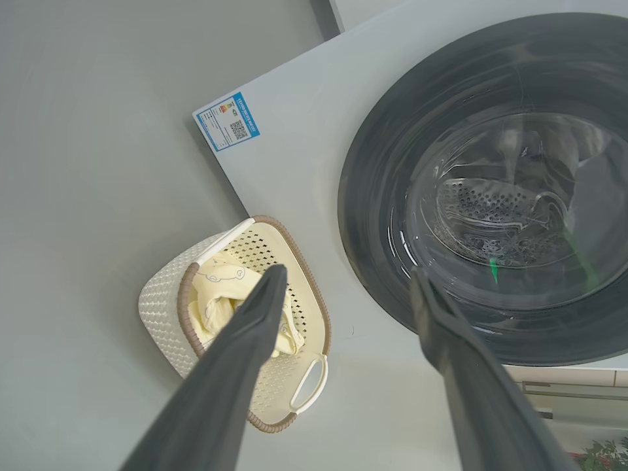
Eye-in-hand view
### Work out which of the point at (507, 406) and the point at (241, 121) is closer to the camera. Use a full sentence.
Between the point at (507, 406) and the point at (241, 121), the lens is nearest to the point at (507, 406).

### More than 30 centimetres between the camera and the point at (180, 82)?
Yes

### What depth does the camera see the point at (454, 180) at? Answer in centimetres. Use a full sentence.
The distance between the lens and the point at (454, 180) is 43.6 centimetres.

